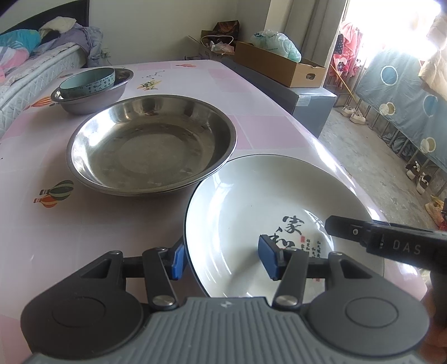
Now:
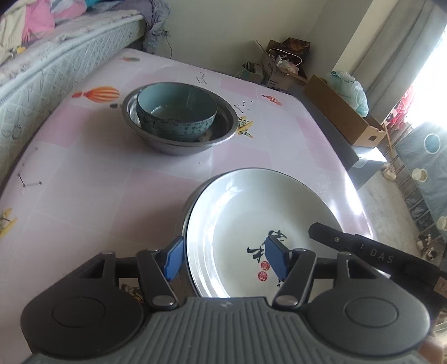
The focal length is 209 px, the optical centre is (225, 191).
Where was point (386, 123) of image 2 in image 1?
[339, 73]
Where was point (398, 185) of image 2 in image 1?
[370, 127]
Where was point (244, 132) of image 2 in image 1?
[151, 88]
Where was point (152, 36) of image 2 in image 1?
[93, 61]
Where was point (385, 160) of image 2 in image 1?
[334, 95]
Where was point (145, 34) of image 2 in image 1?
[87, 61]
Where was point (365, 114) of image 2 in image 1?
[298, 59]
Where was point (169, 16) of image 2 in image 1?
[104, 39]
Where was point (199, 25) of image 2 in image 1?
[132, 38]
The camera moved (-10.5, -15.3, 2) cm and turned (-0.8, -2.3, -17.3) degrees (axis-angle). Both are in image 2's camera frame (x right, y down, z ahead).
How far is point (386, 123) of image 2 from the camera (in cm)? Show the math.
Match in image 1: (339, 73)
Lens distortion: too large to triangulate
Depth: about 185.7 cm
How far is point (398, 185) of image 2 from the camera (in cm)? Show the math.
Match in image 1: (370, 127)
Lens distortion: too large to triangulate
Depth: about 175.6 cm
